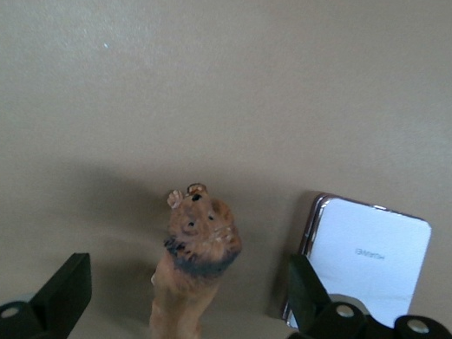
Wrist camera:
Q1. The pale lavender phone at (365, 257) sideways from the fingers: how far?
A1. Right: 10.3 cm

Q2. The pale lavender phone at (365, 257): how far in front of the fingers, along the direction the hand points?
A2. 3.7 cm

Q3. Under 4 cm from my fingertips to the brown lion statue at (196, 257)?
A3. Yes

